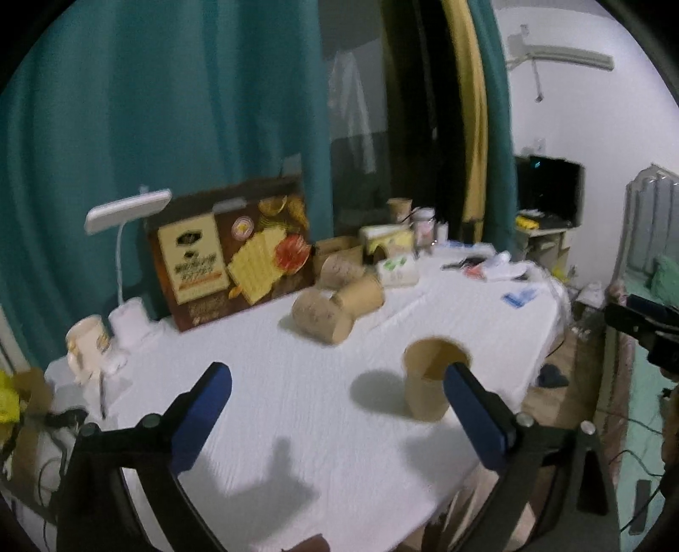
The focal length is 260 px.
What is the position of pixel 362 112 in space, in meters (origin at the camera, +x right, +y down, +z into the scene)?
(0.146, -1.006, 1.230)

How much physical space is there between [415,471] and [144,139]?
0.708 m

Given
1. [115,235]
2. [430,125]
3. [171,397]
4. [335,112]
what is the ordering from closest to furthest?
[171,397] → [115,235] → [430,125] → [335,112]

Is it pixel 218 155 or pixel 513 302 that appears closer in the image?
pixel 513 302

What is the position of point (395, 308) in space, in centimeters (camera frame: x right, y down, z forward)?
(11.2, 3.6, 49.0)

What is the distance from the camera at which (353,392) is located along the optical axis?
1.047 ft

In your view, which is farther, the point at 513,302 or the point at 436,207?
the point at 436,207

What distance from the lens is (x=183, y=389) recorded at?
32.3 centimetres

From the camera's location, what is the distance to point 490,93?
761 millimetres

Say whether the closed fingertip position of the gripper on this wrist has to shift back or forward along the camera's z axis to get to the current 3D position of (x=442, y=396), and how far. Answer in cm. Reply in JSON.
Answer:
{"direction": "forward", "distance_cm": 9.8}

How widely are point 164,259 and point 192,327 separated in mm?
151

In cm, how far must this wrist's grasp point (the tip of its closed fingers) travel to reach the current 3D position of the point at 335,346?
28.4

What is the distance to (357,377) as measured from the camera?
0.344m

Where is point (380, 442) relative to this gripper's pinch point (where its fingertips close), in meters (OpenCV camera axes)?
(0.048, 0.132, 0.118)

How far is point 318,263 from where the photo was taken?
0.597 meters

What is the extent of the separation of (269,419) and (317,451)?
7.6 centimetres

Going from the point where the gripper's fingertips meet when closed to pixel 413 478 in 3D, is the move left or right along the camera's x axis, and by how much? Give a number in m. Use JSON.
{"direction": "right", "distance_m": 0.077}

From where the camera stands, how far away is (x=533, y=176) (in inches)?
52.48

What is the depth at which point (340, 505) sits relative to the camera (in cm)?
18.4

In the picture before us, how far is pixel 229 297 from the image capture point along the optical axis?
19.69 inches

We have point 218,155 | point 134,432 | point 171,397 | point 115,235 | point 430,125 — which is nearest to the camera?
point 134,432

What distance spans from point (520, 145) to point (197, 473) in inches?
98.06

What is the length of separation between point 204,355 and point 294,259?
0.905 ft

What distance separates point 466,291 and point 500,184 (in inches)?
30.64

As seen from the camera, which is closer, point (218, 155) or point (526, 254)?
point (218, 155)

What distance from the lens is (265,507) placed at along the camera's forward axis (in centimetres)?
18.0

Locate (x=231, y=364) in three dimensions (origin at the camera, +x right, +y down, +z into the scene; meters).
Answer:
(-0.167, 0.119, 0.379)
